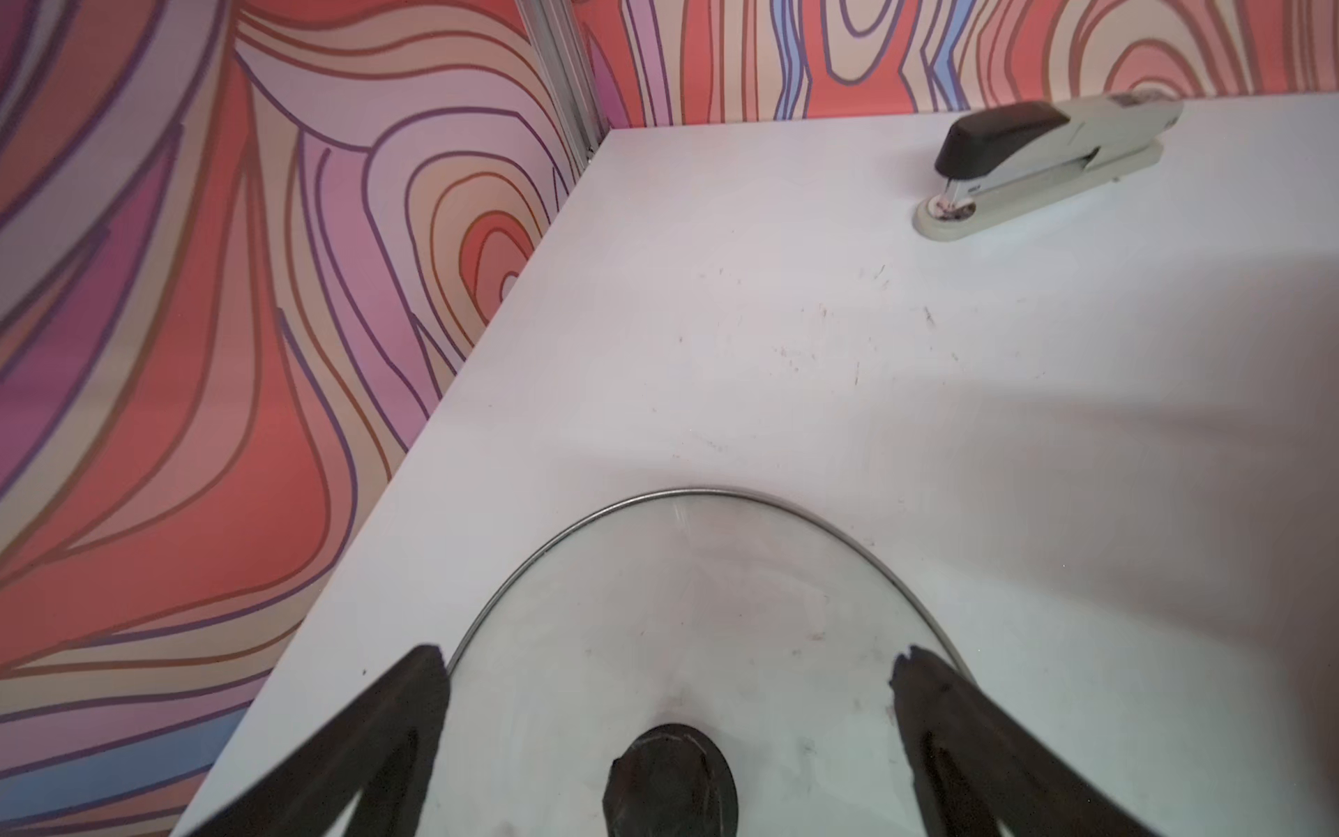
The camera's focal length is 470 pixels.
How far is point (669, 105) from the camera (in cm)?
46.8
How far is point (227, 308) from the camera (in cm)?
25.1
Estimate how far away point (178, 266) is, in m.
0.231
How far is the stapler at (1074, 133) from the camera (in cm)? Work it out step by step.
True size ≈ 13.6 cm
Edge pixels: (946, 183), (1171, 97)
Apparent size = √((1171 − 946)² + (183 − 97)²) = 241 px
Distance from the camera = focal length × true size / apparent size = 470 × 13.6 / 241 = 26.5 cm
